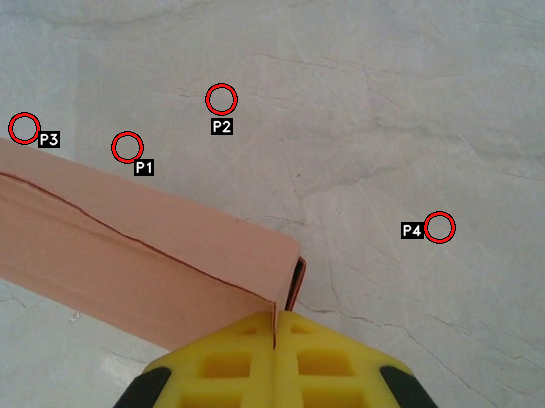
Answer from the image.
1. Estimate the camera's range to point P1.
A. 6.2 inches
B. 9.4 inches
B
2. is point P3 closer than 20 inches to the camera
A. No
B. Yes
B
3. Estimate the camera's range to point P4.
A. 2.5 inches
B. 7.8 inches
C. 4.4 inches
B
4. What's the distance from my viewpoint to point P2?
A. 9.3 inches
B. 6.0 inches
A
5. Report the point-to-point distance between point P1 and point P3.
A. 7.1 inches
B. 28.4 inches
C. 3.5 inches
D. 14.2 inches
C
